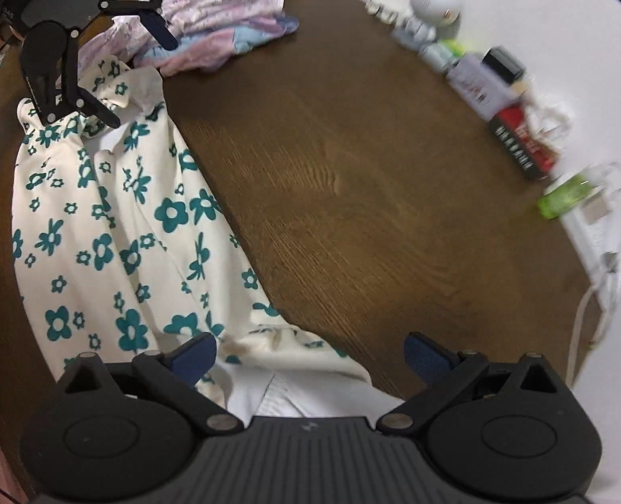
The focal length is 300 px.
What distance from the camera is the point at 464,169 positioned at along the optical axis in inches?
12.18

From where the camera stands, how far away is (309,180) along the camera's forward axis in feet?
0.882

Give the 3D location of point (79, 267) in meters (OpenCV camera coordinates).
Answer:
(-0.183, 0.010, 0.182)

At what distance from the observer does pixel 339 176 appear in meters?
0.276

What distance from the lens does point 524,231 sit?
0.969 feet

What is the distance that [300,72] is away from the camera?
0.325 meters

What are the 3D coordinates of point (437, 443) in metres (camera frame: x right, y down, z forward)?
(0.024, 0.037, 0.044)

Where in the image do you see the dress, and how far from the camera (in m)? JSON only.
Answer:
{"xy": [124, 232], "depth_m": 0.213}

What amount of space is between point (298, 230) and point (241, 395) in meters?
0.140

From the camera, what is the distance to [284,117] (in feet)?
0.962

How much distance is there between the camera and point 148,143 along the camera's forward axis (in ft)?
0.773

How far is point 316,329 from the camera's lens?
0.224 metres

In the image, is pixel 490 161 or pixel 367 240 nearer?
pixel 367 240

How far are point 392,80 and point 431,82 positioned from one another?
0.072m

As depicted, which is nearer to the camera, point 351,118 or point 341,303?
point 341,303

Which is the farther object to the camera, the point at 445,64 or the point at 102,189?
the point at 445,64

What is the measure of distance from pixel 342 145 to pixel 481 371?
26.3 centimetres

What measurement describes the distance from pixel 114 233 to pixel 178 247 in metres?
0.064
